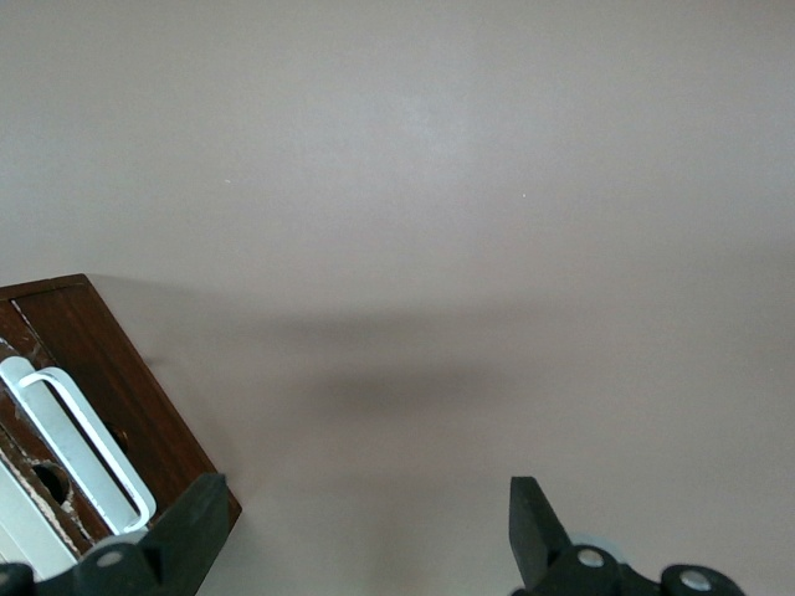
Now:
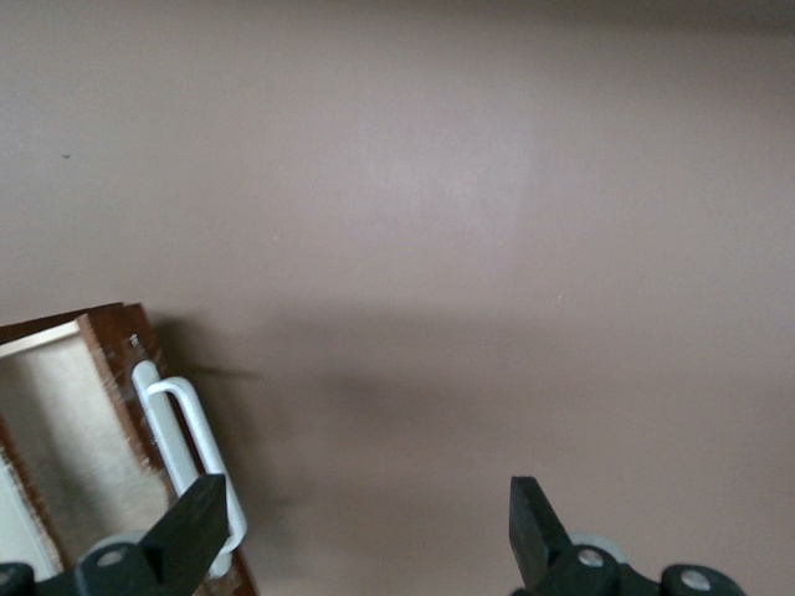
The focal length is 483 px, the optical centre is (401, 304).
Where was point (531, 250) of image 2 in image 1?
[491, 149]
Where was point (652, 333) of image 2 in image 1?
[627, 216]
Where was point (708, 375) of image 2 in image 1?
[689, 250]
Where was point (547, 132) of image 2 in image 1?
[488, 21]
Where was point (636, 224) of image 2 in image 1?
[594, 104]
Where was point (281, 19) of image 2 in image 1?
out of view
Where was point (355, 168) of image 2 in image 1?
[298, 91]
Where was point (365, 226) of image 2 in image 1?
[319, 152]
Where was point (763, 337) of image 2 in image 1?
[738, 202]
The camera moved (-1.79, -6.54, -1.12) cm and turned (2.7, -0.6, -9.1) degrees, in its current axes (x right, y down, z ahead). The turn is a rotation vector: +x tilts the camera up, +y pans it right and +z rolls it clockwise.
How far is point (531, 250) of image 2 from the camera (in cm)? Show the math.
Match in image 1: (491, 149)
Lens distortion: small
Without the rotation = (491, 149) rotated by (-2.7, 0.6, 9.1) degrees = (516, 190)
Shift in y = 190 - 250 = -60 px
Pixels from centre = 190 - 304 = -114 px
Depth = (focal length · move down - pixels from centre · move ahead) / shift = (483 · (-6.54) - (-114) · (-1.12)) / (-60) = (-3158.82 - 127.68) / (-60) = -3286.5 / (-60) = 54.8 cm
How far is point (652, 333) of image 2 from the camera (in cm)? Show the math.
Match in image 1: (627, 216)
Lens distortion: small
Without the rotation = (627, 216) rotated by (-2.7, 0.6, 9.1) degrees = (641, 276)
Shift in y = 276 - 333 = -57 px
Pixels from centre = 276 - 304 = -28 px
Depth = (focal length · move down - pixels from centre · move ahead) / shift = (483 · (-6.54) - (-28) · (-1.12)) / (-57) = (-3158.82 - 31.36) / (-57) = -3190.18 / (-57) = 56.0 cm
